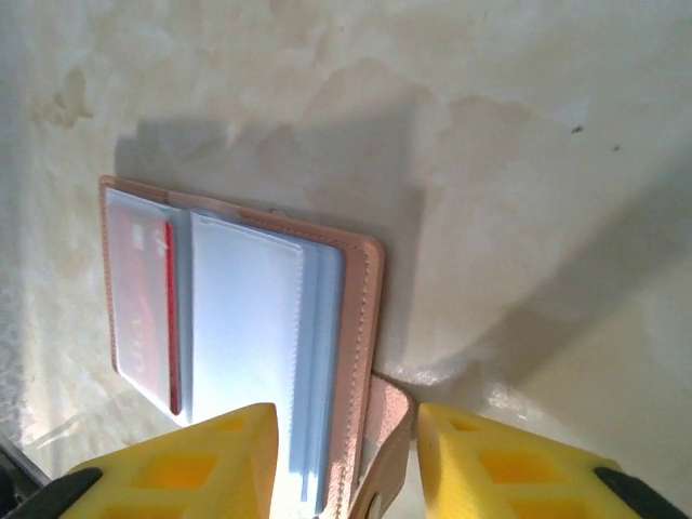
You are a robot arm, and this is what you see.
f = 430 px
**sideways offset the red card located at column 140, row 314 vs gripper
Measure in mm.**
Around 93 mm to the left.

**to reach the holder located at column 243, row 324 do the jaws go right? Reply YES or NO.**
NO

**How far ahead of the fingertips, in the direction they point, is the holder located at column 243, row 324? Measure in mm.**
54 mm in the pointing direction.

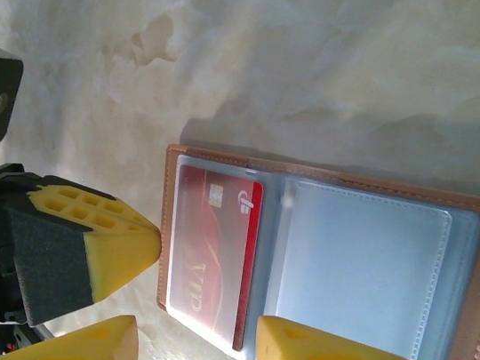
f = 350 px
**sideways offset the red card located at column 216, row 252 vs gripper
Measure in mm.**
Around 10 mm to the right.

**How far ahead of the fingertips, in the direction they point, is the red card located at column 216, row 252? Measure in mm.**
81 mm in the pointing direction.

